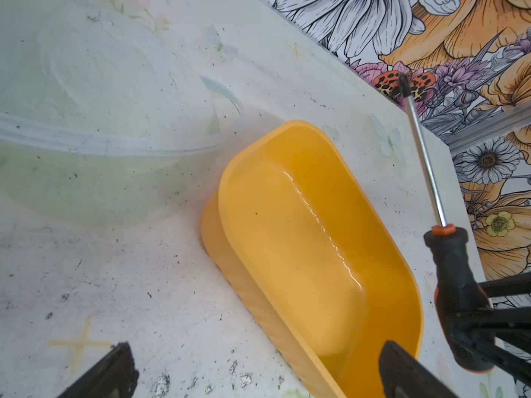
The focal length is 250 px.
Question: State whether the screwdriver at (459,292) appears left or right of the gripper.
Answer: Right.

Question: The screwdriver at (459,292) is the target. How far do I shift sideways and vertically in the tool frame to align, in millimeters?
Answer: 140 millimeters to the right and 34 millimeters down.

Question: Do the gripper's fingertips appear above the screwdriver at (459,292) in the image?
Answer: No.

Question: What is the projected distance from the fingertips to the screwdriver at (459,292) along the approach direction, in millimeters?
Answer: 69 millimeters.

